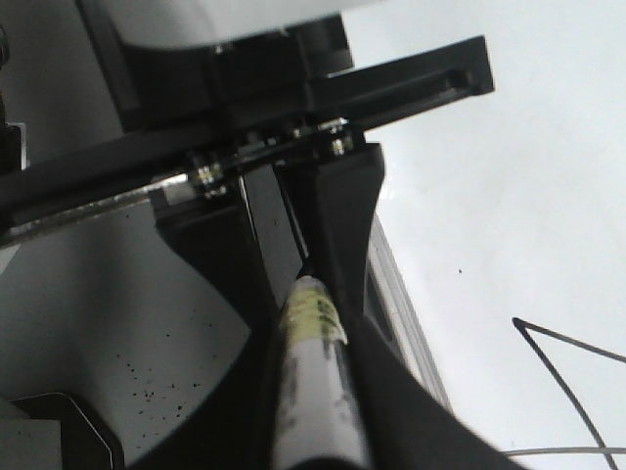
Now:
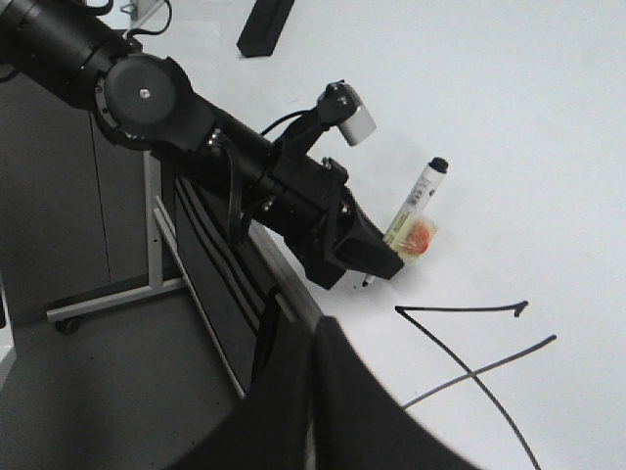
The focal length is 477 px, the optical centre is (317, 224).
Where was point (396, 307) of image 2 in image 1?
[514, 320]
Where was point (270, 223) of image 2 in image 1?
moved
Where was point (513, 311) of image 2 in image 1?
out of view
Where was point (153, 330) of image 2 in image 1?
hidden
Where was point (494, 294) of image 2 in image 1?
out of view
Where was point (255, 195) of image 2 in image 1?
moved
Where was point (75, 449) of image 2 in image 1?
[98, 301]
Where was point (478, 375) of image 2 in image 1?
[615, 453]
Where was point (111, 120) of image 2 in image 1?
moved
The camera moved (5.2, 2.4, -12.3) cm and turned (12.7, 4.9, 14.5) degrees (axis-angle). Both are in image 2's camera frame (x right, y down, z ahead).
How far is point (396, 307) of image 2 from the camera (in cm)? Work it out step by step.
Same point in image 1: (514, 320)
Lens distortion: small
With the camera's turn undone = (514, 320) rotated by (-12.7, -4.9, -14.5) degrees = (510, 380)
Disparity in x = 510 - 396 = 114 px
Pixels from centre = 510 - 317 = 193 px
Depth = (focal length * move right - pixels from centre * move ahead) / disparity = (477 * 5.2 - 193 * (-12.3)) / 114 = (2480.4 - (-2373.9)) / 114 = 4854.3 / 114 = 42.6 cm
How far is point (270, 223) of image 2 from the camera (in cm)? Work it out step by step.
Same point in image 1: it moved, so can't triangulate
Depth by eye ≈ 34.4 cm
